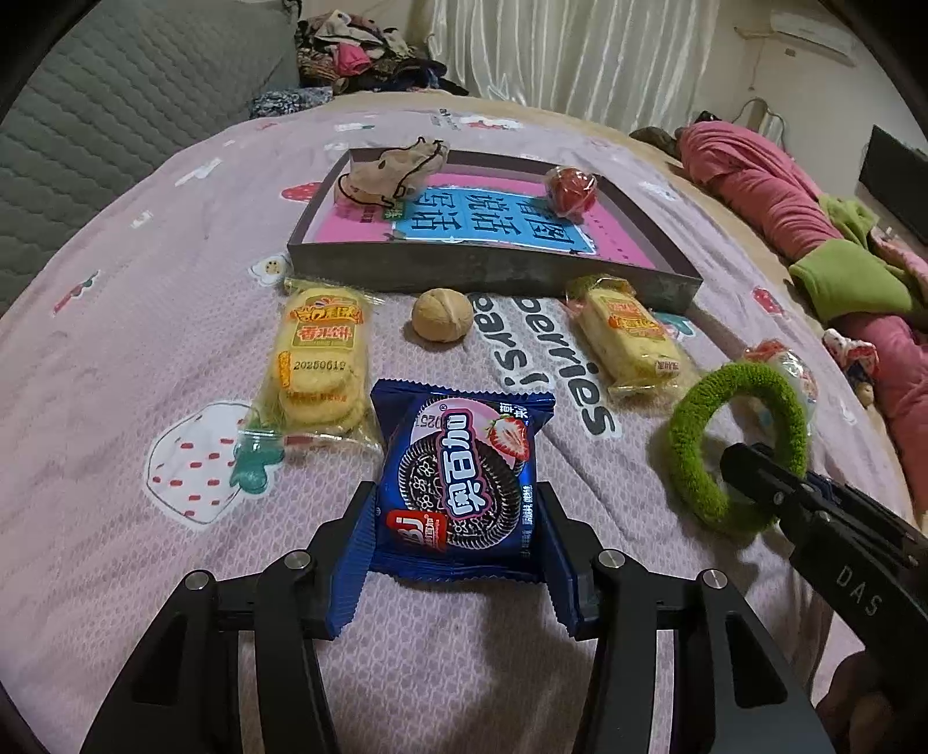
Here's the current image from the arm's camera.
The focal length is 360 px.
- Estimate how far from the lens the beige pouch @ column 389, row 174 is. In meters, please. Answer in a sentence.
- From the lens, the beige pouch @ column 389, row 174 is about 0.239 meters away.
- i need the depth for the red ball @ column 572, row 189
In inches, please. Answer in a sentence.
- The red ball @ column 572, row 189 has a depth from the camera of 11.1 inches.
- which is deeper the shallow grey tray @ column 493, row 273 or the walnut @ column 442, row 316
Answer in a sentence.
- Out of the shallow grey tray @ column 493, row 273 and the walnut @ column 442, row 316, the one further from the camera is the shallow grey tray.
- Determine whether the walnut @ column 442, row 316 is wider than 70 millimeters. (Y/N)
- N
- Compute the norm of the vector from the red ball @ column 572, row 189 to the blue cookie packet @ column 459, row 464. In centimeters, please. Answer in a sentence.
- As the crow flies, the red ball @ column 572, row 189 to the blue cookie packet @ column 459, row 464 is 29.2 centimeters.
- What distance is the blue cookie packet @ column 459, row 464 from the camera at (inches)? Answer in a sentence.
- The z-distance from the camera to the blue cookie packet @ column 459, row 464 is 4.5 inches.
